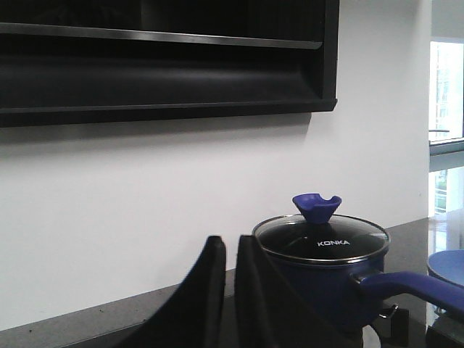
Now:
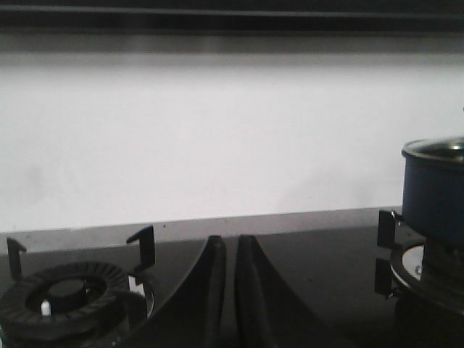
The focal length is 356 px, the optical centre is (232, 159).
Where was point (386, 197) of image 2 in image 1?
hidden
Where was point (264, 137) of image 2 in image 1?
[136, 217]
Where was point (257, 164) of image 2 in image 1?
[131, 244]
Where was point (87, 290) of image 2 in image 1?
out of view
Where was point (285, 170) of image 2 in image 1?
[160, 246]
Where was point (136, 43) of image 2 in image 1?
out of view
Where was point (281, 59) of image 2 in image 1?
[146, 142]
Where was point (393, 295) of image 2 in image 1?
out of view
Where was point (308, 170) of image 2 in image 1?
[183, 241]
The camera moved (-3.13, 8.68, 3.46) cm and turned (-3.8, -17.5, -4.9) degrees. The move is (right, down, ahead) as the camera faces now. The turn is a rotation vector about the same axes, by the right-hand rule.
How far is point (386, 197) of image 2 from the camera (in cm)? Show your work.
Same point in image 1: hidden, so can't triangulate
Depth by eye ≈ 65.6 cm
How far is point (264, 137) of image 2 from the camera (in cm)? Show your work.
Same point in image 1: (136, 217)
Lens distortion: small
Without the rotation = (136, 217) rotated by (3.8, 17.5, 4.9) degrees = (244, 188)
Parallax in y = 188 - 137 = 51 px
Pixels from centre = 188 - 159 = 29 px
Depth = (focal length · move down - pixels from centre · move ahead) / parallax = (356 · 8.68 - 29 · 3.46) / 51 = (3090.08 - 100.34) / 51 = 2989.74 / 51 = 58.6 cm
